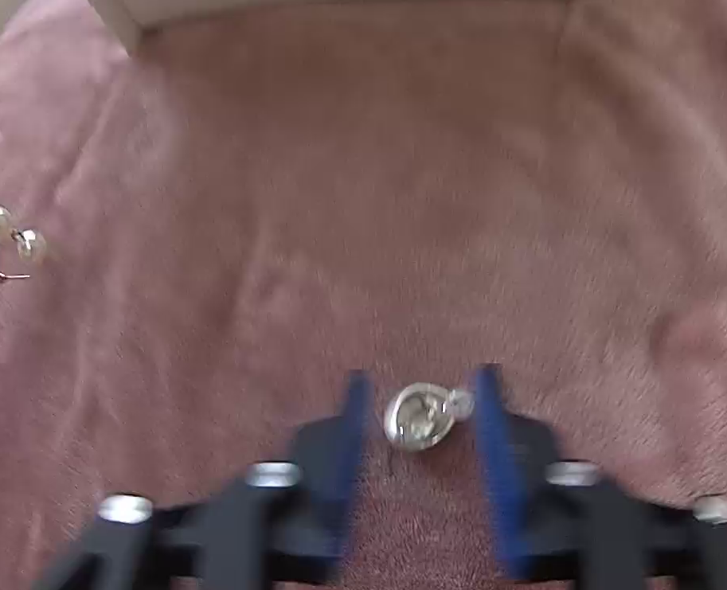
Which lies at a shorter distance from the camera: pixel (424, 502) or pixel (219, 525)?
Pixel (219, 525), by the look of it.
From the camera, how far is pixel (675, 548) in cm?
Close to 6.2 centimetres.
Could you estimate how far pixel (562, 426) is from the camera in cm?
Depth: 13.8 centimetres.
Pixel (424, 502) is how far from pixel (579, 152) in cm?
They're about 13.6 centimetres apart.
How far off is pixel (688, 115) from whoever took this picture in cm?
I'd say 15.1 centimetres.
